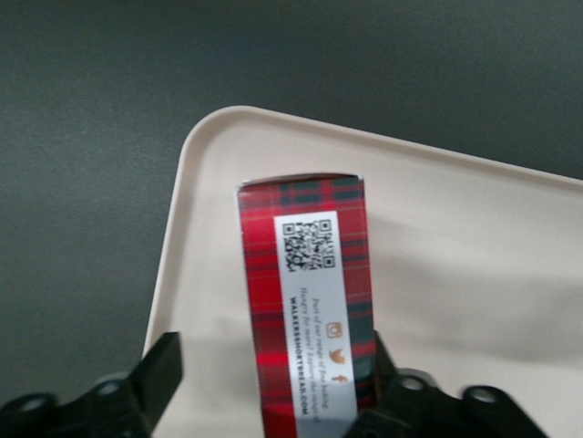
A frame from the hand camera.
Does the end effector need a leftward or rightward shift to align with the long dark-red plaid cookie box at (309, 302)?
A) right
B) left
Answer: A
